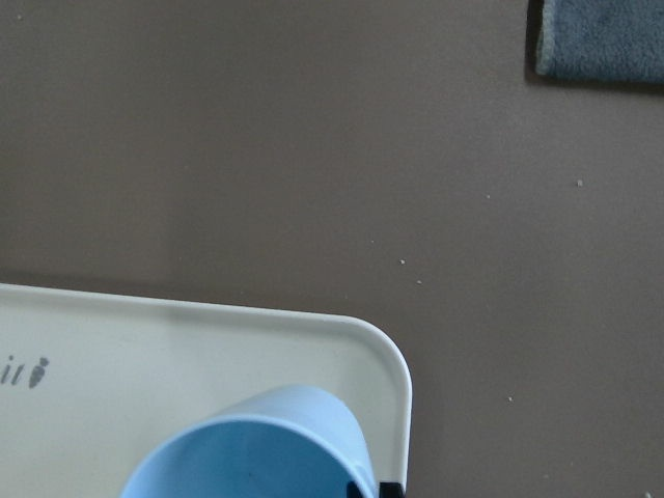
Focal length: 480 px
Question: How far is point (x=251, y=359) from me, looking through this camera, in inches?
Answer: 9.6

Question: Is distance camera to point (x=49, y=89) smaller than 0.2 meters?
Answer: no

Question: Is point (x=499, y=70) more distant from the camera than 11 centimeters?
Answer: yes

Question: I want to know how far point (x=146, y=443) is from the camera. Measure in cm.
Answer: 24.4

